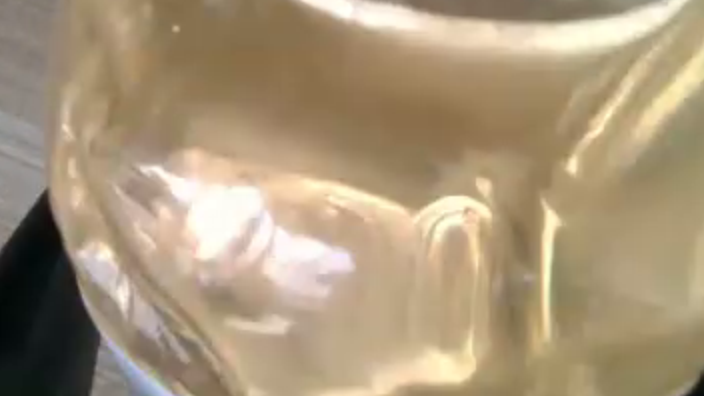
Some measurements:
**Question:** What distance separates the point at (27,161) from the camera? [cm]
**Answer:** 18.5 cm, roughly.

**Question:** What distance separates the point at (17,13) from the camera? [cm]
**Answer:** 20.6 cm, roughly.

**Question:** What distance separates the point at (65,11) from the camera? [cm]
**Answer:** 20.6 cm, roughly.

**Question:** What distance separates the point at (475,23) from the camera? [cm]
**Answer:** 20.0 cm, roughly.

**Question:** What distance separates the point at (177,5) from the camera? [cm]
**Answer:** 19.7 cm, roughly.

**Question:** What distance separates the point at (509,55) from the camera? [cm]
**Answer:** 19.4 cm, roughly.

